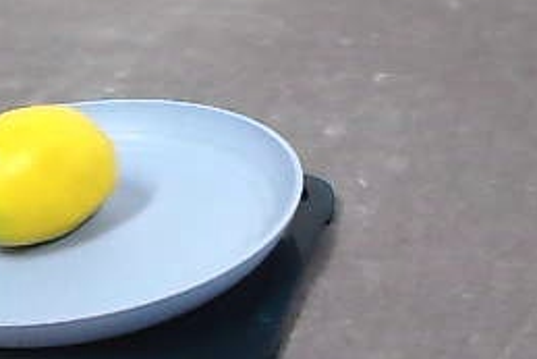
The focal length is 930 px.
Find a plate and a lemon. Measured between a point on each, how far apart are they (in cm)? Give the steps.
Plate: at (198, 208), depth ≈ 42.3 cm
Lemon: at (32, 171), depth ≈ 37.7 cm
Difference across the image ≈ 6.5 cm
Depth difference = 42.3 − 37.7 = 4.6 cm
Straight-line distance = √(difference across the image² + depth difference²) = √(6.5² + 4.6²) = 8.0 cm
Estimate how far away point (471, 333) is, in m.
0.357
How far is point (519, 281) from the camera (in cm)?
38.6
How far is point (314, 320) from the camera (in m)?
0.369
